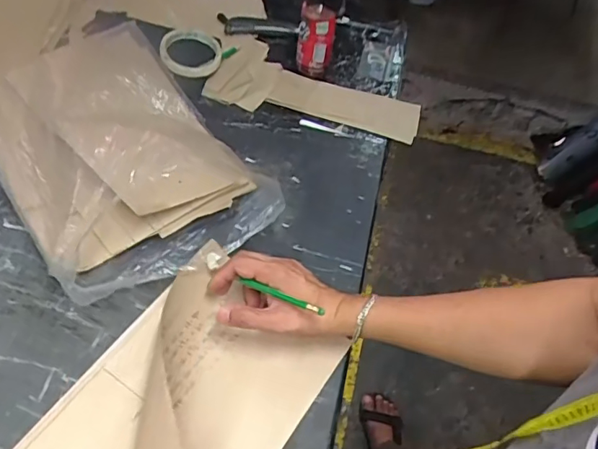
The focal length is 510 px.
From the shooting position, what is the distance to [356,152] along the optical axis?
73.2 cm

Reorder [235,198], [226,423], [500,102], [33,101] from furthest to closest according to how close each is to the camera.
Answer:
[500,102] → [33,101] → [235,198] → [226,423]

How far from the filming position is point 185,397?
50.6 cm

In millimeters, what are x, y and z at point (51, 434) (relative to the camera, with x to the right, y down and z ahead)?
(-239, 202, 489)

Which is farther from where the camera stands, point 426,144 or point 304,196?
point 426,144

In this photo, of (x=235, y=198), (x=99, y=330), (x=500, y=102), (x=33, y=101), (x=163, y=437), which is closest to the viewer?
(x=163, y=437)

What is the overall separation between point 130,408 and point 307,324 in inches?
7.78

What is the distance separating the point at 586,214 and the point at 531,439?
1704mm

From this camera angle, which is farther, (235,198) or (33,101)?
(33,101)

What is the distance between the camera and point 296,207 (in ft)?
2.181

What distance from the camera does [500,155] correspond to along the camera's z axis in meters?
2.106

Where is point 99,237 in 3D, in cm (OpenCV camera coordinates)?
(-22.6, 1.4, 57.7)

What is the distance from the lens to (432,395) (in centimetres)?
144.4

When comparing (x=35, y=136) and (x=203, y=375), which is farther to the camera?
(x=35, y=136)

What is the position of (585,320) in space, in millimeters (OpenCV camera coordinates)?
(226, 75, 399)

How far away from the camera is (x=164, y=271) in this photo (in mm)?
543

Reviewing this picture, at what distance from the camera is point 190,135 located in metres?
0.642

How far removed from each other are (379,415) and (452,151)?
1.294 meters

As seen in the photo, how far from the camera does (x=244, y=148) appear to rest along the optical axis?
719 millimetres

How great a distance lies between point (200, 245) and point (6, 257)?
232 mm

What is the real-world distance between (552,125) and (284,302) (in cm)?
192.9

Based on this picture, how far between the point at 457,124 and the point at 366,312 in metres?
1.844

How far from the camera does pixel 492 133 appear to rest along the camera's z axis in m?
2.129
